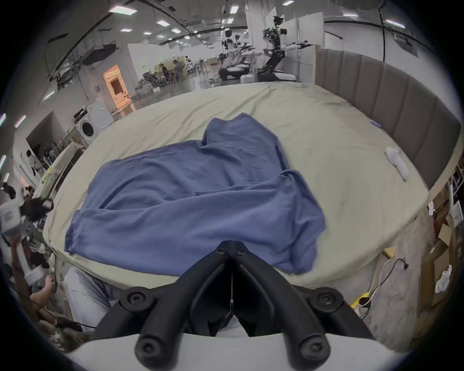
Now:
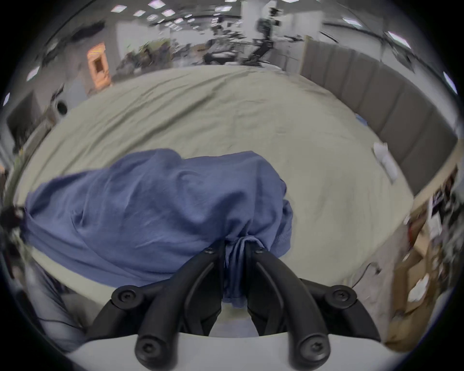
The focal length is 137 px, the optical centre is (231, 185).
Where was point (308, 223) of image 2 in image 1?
[332, 220]
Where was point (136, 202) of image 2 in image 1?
[218, 215]
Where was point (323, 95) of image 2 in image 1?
[339, 105]
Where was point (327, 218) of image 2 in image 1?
[345, 217]
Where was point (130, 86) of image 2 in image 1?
[164, 112]
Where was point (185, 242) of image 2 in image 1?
[258, 237]
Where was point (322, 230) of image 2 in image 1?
[342, 225]
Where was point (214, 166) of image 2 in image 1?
[269, 187]
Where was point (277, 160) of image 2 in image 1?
[308, 177]
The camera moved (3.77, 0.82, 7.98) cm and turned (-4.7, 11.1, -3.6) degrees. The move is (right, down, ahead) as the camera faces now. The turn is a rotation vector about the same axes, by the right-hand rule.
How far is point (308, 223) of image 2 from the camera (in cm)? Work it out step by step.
In image 1: (332, 220)
Lens distortion: too large to triangulate
Depth by eye ≈ 13.8 cm
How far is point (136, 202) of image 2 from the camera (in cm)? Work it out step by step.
In image 1: (218, 215)
Lens distortion: too large to triangulate
Depth by eye ≈ 12.2 cm
